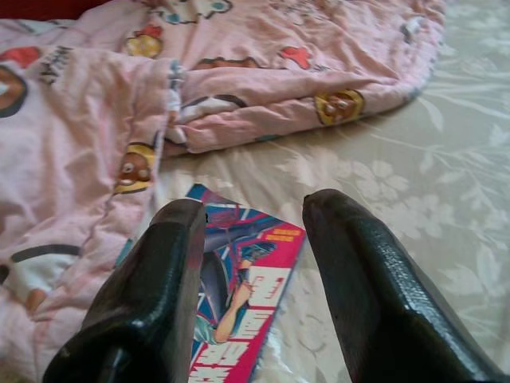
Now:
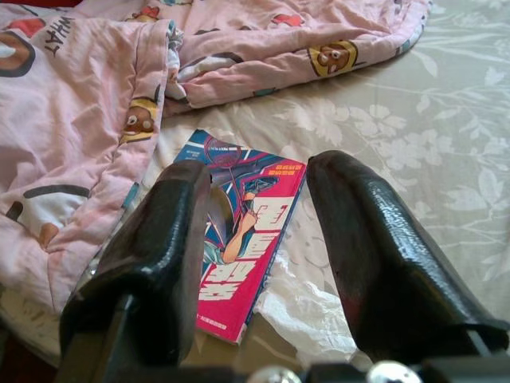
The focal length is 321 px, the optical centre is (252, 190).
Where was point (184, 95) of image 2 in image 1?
[184, 140]
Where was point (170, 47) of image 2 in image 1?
[171, 86]
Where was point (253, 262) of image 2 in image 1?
[246, 344]
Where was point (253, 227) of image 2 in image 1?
[247, 301]
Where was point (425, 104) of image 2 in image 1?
[429, 163]
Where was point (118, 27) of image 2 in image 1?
[117, 62]
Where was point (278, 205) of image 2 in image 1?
[274, 277]
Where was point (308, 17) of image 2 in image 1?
[316, 50]
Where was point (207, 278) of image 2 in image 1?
[198, 360]
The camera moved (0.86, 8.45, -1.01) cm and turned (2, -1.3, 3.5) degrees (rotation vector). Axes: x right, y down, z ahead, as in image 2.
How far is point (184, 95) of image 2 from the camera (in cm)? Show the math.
Match in image 1: (184, 140)
Lens distortion: small
Without the rotation = (184, 140) rotated by (-2, 1.3, -3.5) degrees = (189, 156)
Parallax in y = 156 - 95 = 61 px
Pixels from centre = 156 - 190 = -34 px
Depth = (focal length * move down - pixels from centre * move ahead) / parallax = (321 * 8.45 - (-34) * (-1.01)) / 61 = (2712.45 - 34.34) / 61 = 2678.11 / 61 = 43.9 cm
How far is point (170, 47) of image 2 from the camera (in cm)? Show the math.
Match in image 1: (171, 86)
Lens distortion: small
Without the rotation = (171, 86) rotated by (-2, 1.3, -3.5) degrees = (174, 104)
Parallax in y = 104 - 47 = 57 px
Pixels from centre = 104 - 190 = -86 px
Depth = (focal length * move down - pixels from centre * move ahead) / parallax = (321 * 8.45 - (-86) * (-1.01)) / 57 = (2712.45 - 86.86) / 57 = 2625.59 / 57 = 46.1 cm
